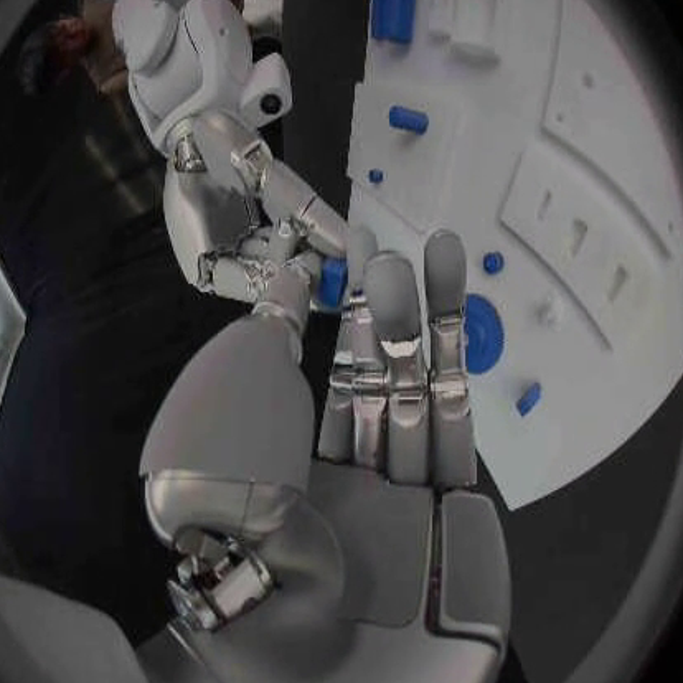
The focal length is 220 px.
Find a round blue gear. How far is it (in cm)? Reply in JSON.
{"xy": [484, 332], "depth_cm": 15.2}
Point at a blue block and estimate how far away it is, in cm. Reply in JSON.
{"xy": [408, 119], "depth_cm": 14.1}
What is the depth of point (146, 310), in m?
0.851
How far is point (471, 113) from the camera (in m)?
0.117
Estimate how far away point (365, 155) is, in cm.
23.1
